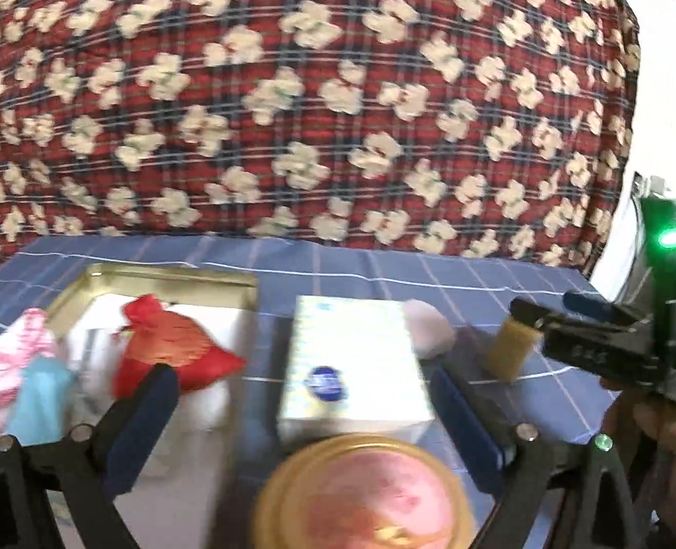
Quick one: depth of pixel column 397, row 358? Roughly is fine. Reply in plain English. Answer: Measured from the camera, pixel column 397, row 358 is 21cm away.
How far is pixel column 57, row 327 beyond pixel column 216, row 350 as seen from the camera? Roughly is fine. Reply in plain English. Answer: Compared with pixel column 216, row 350, pixel column 57, row 327 is farther from the lens by 3cm.
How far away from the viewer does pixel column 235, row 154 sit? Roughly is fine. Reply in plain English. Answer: Pixel column 235, row 154 appears at a camera distance of 39cm.
